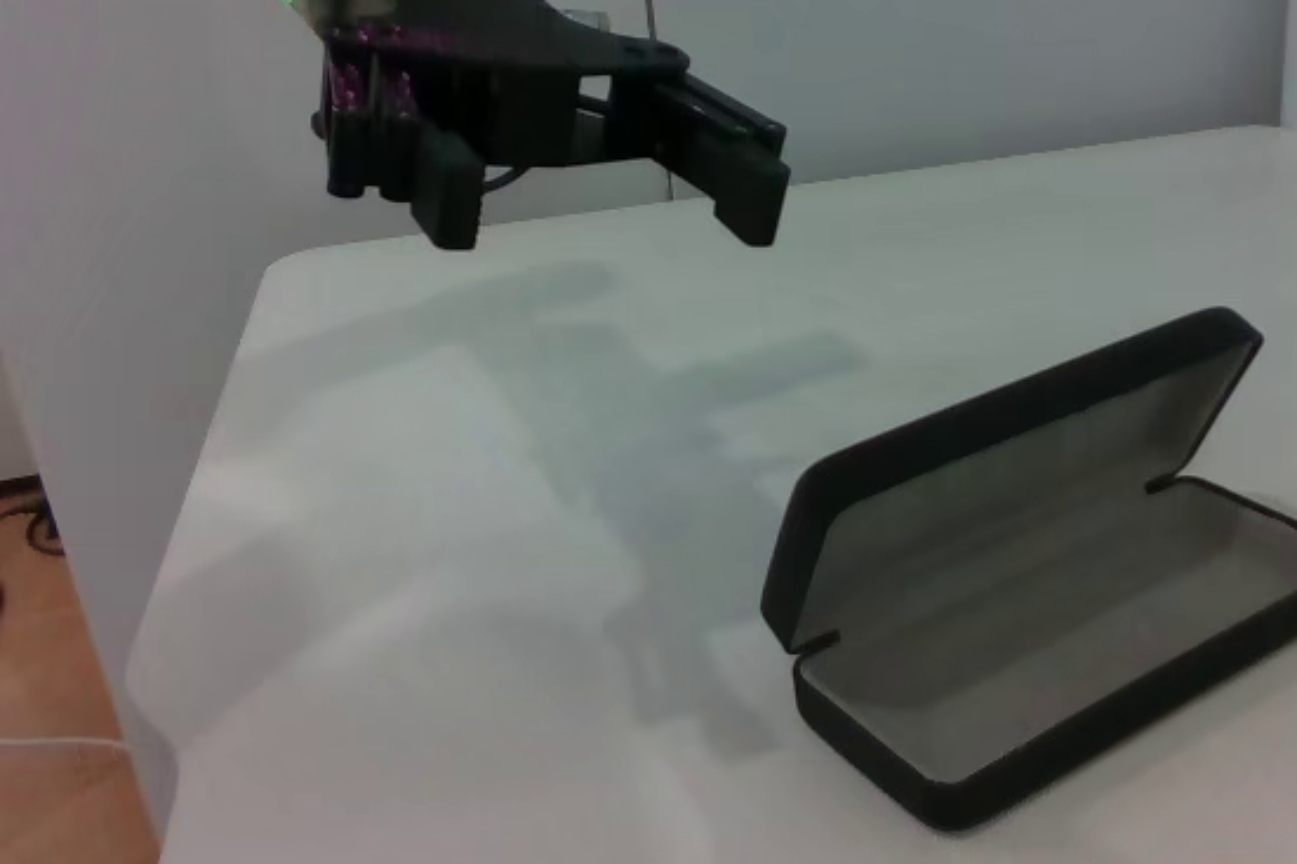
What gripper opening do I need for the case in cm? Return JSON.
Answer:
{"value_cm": 10.0}
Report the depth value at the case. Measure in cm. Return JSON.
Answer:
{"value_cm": 43.3}
